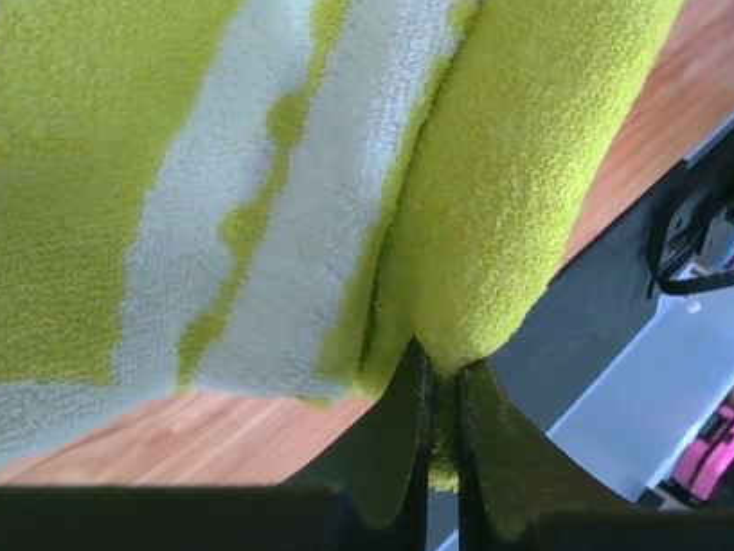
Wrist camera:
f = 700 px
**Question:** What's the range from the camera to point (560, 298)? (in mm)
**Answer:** Looks like 294 mm.

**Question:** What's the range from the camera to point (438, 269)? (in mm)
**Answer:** Looks like 127 mm.

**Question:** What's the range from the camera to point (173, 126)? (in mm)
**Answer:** Looks like 116 mm.

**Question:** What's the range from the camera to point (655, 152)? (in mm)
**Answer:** Looks like 292 mm.

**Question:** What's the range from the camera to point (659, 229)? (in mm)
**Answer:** Looks like 326 mm.

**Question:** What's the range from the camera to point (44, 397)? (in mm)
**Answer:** Looks like 118 mm.

